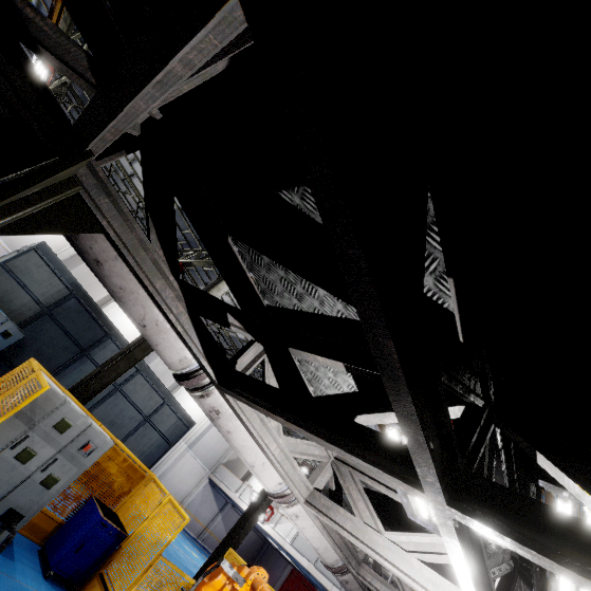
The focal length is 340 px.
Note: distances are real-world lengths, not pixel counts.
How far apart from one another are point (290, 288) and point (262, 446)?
5.57ft

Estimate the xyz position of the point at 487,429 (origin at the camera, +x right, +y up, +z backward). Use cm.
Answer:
(104, -73, -180)

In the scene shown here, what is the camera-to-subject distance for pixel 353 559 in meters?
4.71

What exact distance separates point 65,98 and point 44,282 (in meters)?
8.59

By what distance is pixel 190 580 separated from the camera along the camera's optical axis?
6.89 metres

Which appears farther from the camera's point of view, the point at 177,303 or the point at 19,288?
the point at 19,288

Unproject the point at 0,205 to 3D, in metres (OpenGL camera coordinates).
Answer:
(-1.56, 0.47, -1.81)

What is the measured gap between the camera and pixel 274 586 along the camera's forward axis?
29.6 meters

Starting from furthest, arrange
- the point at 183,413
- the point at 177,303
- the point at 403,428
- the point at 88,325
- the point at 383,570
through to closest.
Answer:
the point at 383,570 → the point at 183,413 → the point at 88,325 → the point at 177,303 → the point at 403,428

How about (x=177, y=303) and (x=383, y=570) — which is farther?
(x=383, y=570)

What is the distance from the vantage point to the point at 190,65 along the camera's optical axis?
113 centimetres

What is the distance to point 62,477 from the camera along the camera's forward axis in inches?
248

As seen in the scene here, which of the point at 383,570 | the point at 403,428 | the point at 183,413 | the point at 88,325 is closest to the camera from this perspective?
the point at 403,428

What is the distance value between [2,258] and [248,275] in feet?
65.0

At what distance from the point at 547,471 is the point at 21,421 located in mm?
7457

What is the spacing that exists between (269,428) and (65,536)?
632cm

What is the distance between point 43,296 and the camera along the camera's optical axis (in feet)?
39.1

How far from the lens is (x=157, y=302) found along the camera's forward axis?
2579mm

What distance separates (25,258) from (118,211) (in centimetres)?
1213

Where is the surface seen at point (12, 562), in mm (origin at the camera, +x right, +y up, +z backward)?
(-4814, -4553, -5584)

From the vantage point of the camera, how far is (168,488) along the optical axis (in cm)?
2569

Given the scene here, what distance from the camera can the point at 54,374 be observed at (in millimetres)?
12218

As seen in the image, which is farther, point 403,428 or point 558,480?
point 558,480
